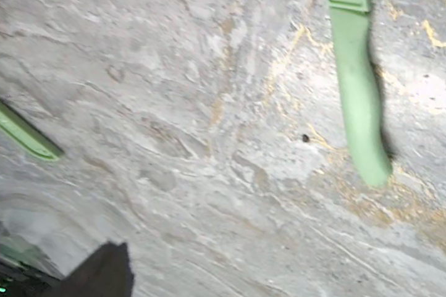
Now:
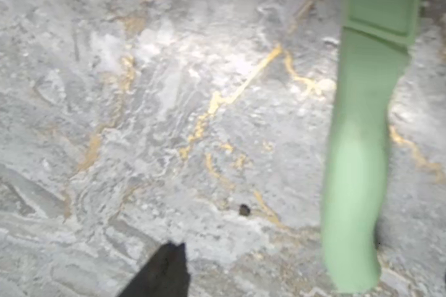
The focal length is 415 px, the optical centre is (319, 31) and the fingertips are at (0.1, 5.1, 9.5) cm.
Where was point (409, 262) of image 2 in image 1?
[416, 166]
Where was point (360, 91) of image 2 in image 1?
[344, 42]
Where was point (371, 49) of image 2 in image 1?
[345, 16]
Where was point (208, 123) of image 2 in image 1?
[274, 81]
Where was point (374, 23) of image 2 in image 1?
[343, 1]
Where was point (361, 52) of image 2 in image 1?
[340, 19]
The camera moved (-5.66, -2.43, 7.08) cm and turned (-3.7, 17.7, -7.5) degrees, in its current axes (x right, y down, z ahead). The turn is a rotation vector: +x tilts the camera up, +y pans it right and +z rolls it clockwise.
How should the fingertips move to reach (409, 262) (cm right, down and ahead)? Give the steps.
In image 1: (416, 166)
Lens distortion: small
Corrected for the turn = (416, 166) rotated by (3.7, -17.7, 7.5) degrees = (270, 138)
Disparity in x = 270 − 409 = -139 px
Pixels from centre = 270 − 319 = -49 px
Depth = (focal length × move right − pixels from centre × move ahead) ÷ disparity = (415 × (-5.66) − (-49) × 7.08) ÷ (-139) = (-2348.9 − (-346.92)) ÷ (-139) = -2001.98 ÷ (-139) = 14.4 cm
Right of the camera ≈ 3.2 cm
Down from the camera ≈ 7.5 cm
From the fingertips = (right, down, depth) − fingertips = (3.2, 7.5, 14.4) − (0.1, 5.1, 9.5) = (3.1, 2.4, 4.9) cm
Is that point where the fingertips would close? no
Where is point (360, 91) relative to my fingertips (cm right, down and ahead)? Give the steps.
In image 1: (344, 42)
Lens distortion: small
Corrected for the turn = (344, 42) rotated by (3.7, -17.7, 7.5) degrees = (214, 10)
Disparity in x = 214 − 360 = -146 px
Pixels from centre = 214 − 319 = -105 px
Depth = (focal length × move right − pixels from centre × move ahead) ÷ disparity = (415 × (-5.66) − (-105) × 7.08) ÷ (-146) = (-2348.9 − (-743.4)) ÷ (-146) = -1605.5 ÷ (-146) = 11.0 cm
Right of the camera = (x − centre x) × depth ÷ focal length = (360 − 319) × 11.0 ÷ 415 = 1.1 cm
Down from the camera = (y − centre y) × depth ÷ focal length = (91 − 31) × 11.0 ÷ 415 = 1.6 cm
From the fingertips = (right, down, depth) − fingertips = (1.1, 1.6, 11.0) − (0.1, 5.1, 9.5) = (1.0, -3.5, 1.5) cm
Is that point where the fingertips would close? no
